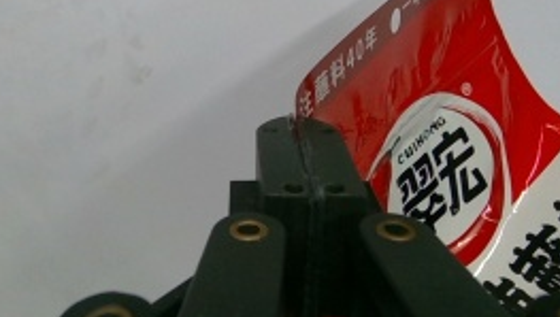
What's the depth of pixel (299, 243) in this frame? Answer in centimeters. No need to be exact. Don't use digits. Eight centimetres
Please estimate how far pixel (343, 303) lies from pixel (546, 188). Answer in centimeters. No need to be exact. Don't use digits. Fifteen centimetres
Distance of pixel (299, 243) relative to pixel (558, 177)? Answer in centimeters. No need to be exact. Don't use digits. Sixteen centimetres
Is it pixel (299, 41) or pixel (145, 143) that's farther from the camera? Pixel (299, 41)
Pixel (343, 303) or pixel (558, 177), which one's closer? Pixel (343, 303)
